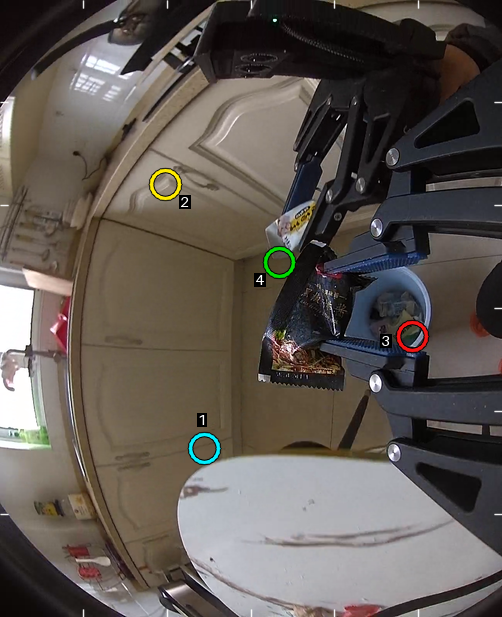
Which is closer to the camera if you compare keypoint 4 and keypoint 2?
keypoint 2
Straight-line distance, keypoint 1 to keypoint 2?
roughly 0.951 meters
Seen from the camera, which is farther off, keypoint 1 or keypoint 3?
keypoint 1
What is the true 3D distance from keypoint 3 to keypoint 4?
roughly 0.624 meters
